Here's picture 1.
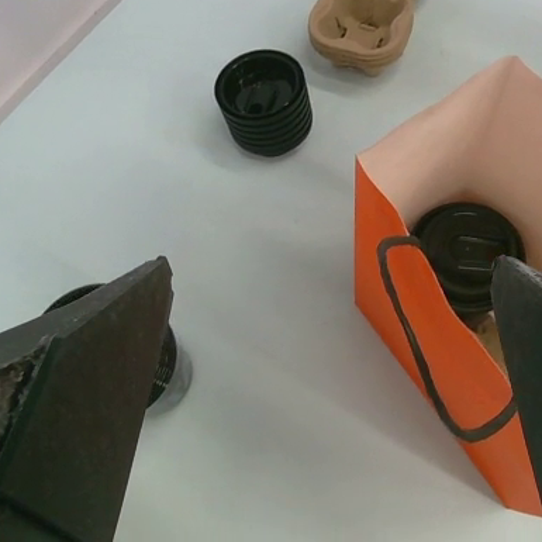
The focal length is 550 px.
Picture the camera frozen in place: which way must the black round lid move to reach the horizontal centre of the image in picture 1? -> Left
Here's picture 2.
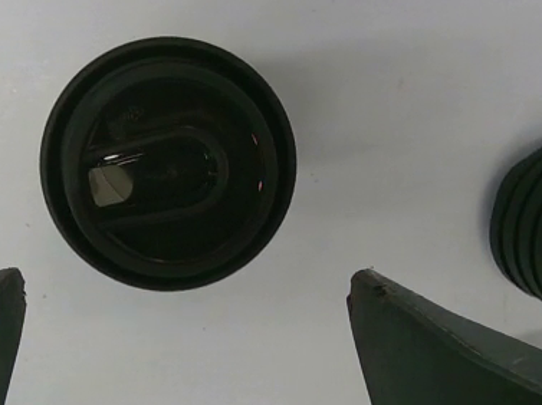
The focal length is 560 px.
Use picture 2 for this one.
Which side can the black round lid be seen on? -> Left
